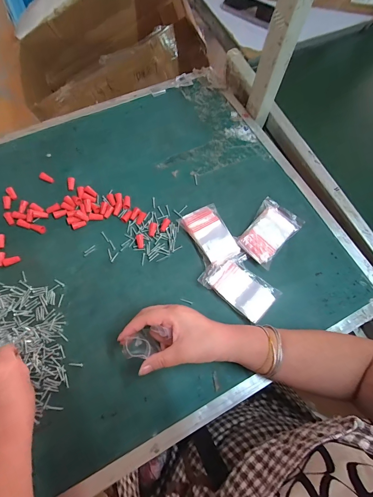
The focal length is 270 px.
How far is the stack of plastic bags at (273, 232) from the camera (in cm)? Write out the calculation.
Endpoints: (285, 209), (249, 256)
Actual size ≈ 9.8 cm
Size in the image = √((285 - 249)² + (256 - 209)²) = 59 px
Distance from the camera = focal length · actual size / size in the image = 270 · 9.8 / 59 = 44.8 cm
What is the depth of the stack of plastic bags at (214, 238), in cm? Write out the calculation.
Endpoints: (194, 210), (225, 261)
Actual size ≈ 9.7 cm
Size in the image = √((225 - 194)² + (261 - 210)²) = 60 px
Distance from the camera = focal length · actual size / size in the image = 270 · 9.7 / 60 = 43.6 cm
